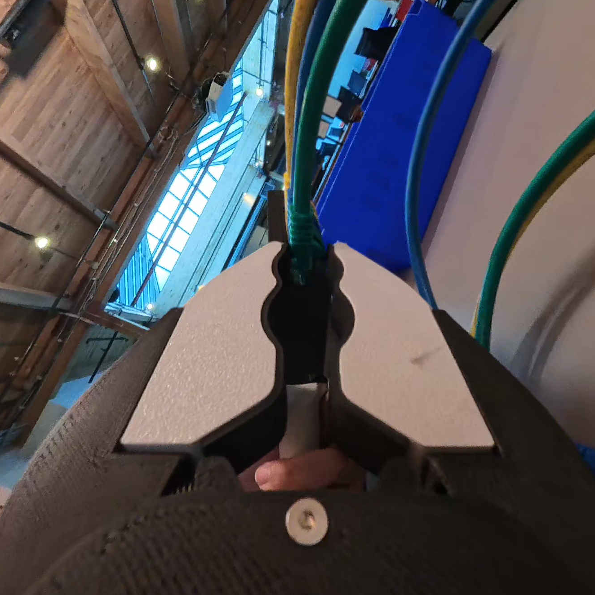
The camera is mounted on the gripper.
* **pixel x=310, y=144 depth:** 0.10 metres
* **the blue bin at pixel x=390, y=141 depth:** 0.34 metres
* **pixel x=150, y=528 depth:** 0.05 metres
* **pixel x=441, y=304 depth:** 0.26 metres
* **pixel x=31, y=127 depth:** 3.37 metres
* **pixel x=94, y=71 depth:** 3.69 metres
